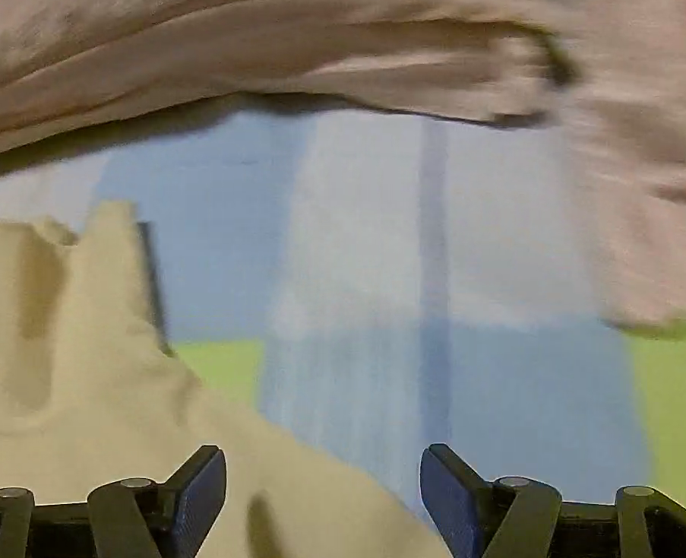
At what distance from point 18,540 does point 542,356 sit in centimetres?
16.4

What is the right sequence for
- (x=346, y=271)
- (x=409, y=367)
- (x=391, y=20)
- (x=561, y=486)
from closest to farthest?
(x=561, y=486)
(x=409, y=367)
(x=346, y=271)
(x=391, y=20)

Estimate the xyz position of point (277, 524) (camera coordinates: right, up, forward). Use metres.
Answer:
(-0.020, -0.077, 0.165)

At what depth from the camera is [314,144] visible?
0.960 ft

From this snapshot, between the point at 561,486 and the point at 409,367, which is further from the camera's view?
the point at 409,367

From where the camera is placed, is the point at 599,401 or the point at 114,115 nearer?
the point at 599,401

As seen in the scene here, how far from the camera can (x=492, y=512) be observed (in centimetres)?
9.0

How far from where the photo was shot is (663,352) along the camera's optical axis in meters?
0.169

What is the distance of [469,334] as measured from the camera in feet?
0.644

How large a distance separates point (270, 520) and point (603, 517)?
0.115m

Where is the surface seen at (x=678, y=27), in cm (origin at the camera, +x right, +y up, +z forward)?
(14.5, 11.0, 19.6)

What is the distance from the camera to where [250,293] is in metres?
0.240

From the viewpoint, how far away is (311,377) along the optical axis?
0.205 meters

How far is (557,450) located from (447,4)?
0.235 meters

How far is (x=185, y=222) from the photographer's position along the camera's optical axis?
0.929ft

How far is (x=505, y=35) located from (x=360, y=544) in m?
0.246

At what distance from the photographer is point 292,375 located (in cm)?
20.8
